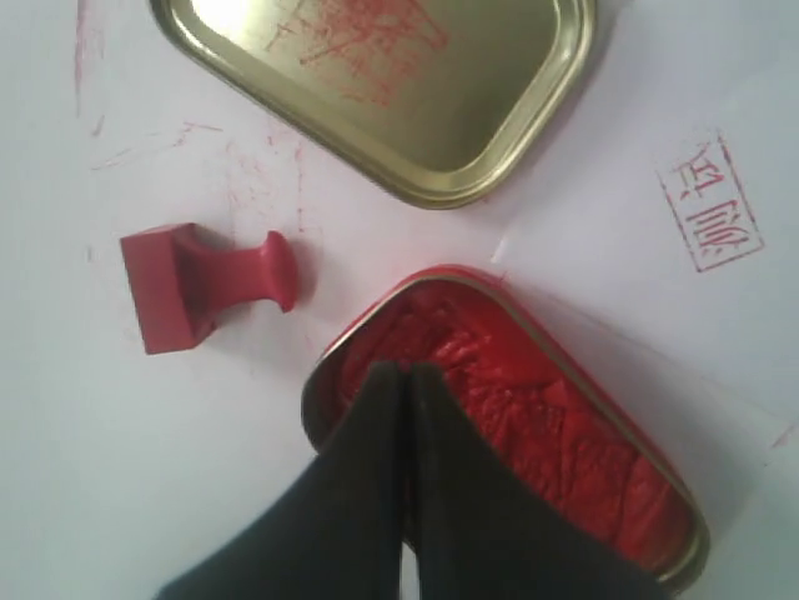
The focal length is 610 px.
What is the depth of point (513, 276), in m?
0.202
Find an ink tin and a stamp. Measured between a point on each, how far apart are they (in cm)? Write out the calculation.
Ink tin: at (537, 414), depth: about 20.1 cm
Stamp: at (200, 284), depth: about 21.0 cm
Offset across the image: about 12.0 cm
Depth offset = 21.0 - 20.1 = 0.9 cm
Distance = sqrt(offset across the image^2 + depth offset^2) = sqrt(12.0^2 + 0.9^2) = 12.0 cm
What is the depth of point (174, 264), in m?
0.198
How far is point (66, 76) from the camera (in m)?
0.219
